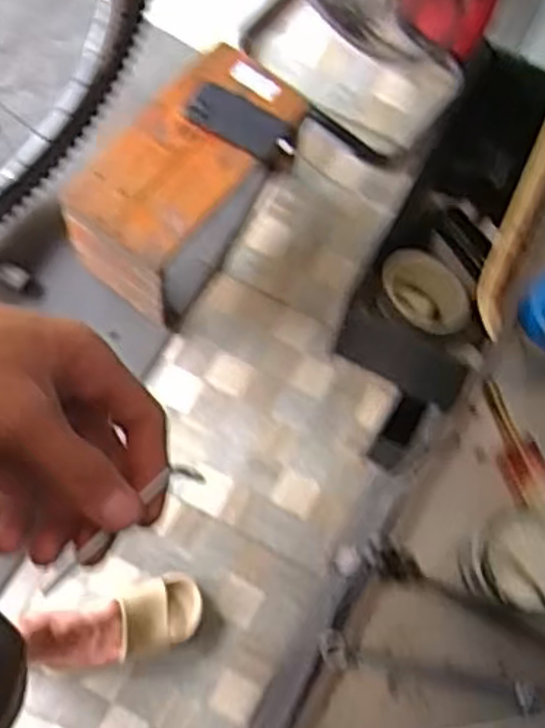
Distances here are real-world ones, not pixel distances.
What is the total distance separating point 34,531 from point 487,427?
30.3cm

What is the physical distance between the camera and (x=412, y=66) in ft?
5.23

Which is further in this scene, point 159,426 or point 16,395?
point 159,426

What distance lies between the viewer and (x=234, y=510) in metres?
1.41

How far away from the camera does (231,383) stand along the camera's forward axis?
58.69 inches

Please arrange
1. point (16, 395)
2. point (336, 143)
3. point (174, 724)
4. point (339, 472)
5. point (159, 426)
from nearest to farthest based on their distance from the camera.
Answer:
point (16, 395)
point (159, 426)
point (174, 724)
point (339, 472)
point (336, 143)

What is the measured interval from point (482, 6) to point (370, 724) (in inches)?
56.14

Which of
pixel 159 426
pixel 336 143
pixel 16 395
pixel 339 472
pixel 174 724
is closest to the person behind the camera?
pixel 16 395

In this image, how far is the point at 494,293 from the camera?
66.4cm

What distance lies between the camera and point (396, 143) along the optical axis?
1.65 metres

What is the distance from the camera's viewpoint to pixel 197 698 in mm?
1289

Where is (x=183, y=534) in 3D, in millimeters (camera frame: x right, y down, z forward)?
(-153, 291, 1388)

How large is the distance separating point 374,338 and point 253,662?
0.73 meters

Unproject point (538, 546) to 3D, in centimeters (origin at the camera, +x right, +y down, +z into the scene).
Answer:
(15.4, 10.6, 47.7)

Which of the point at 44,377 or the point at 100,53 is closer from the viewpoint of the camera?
the point at 44,377

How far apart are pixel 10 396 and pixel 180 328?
120.1cm

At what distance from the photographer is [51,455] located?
12.75 inches

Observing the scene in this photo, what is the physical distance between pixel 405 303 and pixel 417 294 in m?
0.01

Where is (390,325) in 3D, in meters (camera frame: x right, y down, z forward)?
(0.111, -0.035, 0.783)

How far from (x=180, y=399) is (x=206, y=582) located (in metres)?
0.33

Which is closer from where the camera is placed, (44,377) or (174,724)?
(44,377)

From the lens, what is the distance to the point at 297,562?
54.15 inches

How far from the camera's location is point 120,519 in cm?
34.5
